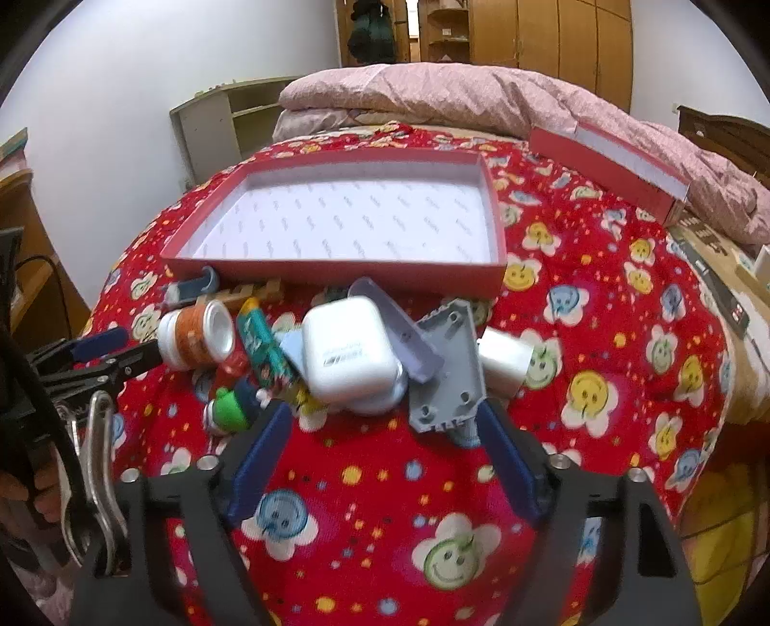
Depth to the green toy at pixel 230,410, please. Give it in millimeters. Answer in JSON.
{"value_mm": 139}
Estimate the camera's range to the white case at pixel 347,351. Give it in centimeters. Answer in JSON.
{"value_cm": 13.8}
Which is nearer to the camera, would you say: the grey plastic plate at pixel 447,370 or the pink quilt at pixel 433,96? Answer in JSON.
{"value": "grey plastic plate"}
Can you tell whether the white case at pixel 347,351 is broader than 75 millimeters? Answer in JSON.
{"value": false}
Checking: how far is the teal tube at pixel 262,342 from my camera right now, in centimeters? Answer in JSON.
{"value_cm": 16.4}
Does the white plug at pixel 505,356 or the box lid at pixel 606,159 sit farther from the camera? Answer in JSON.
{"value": "box lid"}
